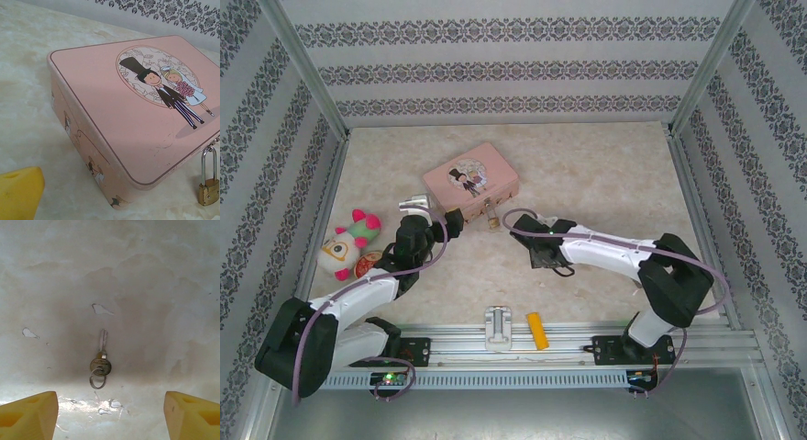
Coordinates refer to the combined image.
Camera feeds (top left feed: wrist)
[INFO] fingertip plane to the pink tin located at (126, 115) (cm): 9
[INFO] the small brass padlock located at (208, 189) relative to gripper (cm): 9 to the right, 11 down, 9 forward
